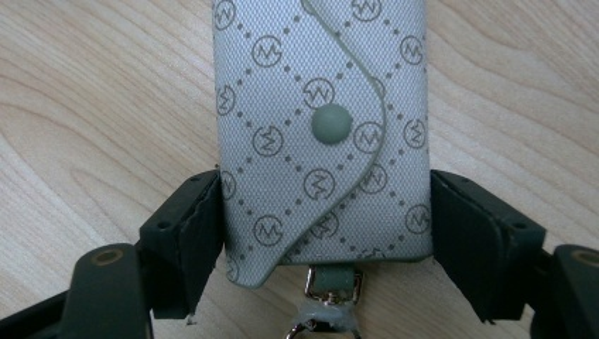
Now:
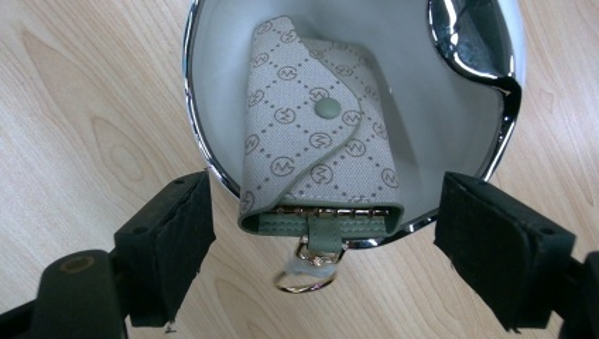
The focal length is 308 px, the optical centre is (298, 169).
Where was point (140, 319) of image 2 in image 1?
on the gripper
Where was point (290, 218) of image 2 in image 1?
moved
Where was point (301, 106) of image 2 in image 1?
moved
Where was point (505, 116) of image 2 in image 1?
moved
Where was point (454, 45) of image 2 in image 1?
out of view
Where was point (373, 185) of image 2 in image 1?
moved
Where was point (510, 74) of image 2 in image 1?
out of view
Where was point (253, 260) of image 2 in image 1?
[36, 51]
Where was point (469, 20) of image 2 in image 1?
out of view
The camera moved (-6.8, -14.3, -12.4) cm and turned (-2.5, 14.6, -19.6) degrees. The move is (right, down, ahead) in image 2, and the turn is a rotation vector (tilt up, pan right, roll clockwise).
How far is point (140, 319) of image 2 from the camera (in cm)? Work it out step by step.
Match in image 1: it moves with the camera, so can't triangulate
Estimated depth: about 6.7 cm
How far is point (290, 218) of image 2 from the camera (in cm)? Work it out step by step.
Match in image 1: it moved, so can't triangulate
Estimated depth: about 12.3 cm
